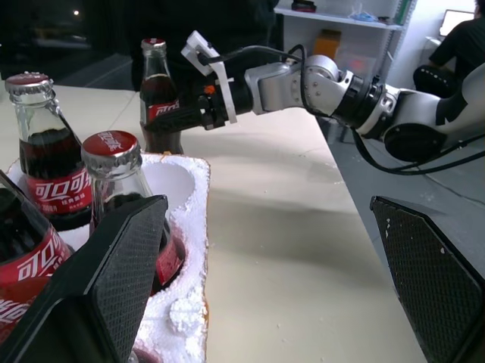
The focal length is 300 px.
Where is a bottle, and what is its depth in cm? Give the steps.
Pixel: (51, 162)
Endpoints: (28, 73), (70, 228)
Span in the image = sqrt((70 - 28)^2 + (228 - 73)^2) = 161 px
True span: about 12.1 cm
Depth = focal length * true span / span in the image = 300 * 12.1 / 161 = 22.5 cm
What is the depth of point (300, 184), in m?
0.440
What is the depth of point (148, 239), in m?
0.085
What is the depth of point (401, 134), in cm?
35.3
